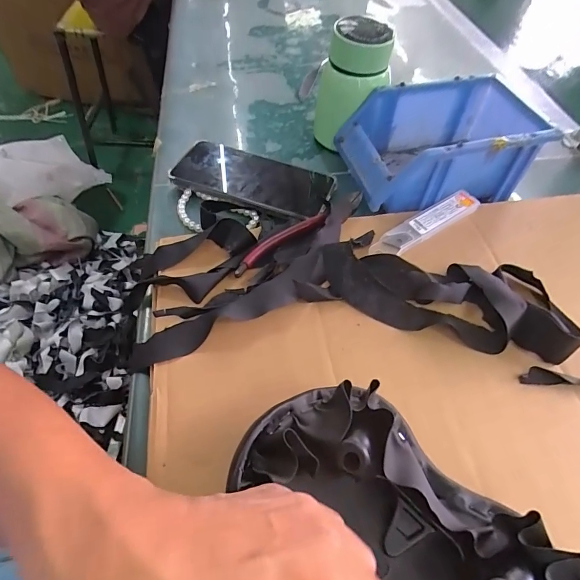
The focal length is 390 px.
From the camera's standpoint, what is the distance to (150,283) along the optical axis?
0.32 meters

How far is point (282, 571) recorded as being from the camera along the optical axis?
4.62 inches

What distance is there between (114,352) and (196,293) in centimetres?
83.9

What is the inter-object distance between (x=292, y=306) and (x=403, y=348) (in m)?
0.09

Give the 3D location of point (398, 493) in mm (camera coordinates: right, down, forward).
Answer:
(57, 107, 201)

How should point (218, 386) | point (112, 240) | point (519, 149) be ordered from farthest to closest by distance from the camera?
1. point (112, 240)
2. point (519, 149)
3. point (218, 386)

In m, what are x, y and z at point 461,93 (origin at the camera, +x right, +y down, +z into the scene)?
(0.189, -0.216, 0.432)

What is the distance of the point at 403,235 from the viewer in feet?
1.16

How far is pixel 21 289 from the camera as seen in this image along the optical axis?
1.10 m

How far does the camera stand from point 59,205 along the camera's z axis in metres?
1.19

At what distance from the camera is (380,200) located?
369mm

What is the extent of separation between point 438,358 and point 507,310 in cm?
6.4

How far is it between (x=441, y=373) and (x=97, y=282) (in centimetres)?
112.8

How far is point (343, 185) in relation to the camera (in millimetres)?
424

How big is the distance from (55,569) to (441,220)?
359 mm

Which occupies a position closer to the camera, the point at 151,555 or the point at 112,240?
the point at 151,555

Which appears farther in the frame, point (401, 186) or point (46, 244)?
point (46, 244)

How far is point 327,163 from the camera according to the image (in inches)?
17.98

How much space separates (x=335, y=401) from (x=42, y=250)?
1.18 metres

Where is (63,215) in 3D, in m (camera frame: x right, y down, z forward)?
(-0.703, -0.230, 1.189)

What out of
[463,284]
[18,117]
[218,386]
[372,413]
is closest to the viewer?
[372,413]

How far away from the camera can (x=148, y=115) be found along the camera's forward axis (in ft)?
6.44

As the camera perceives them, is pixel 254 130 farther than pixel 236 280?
Yes
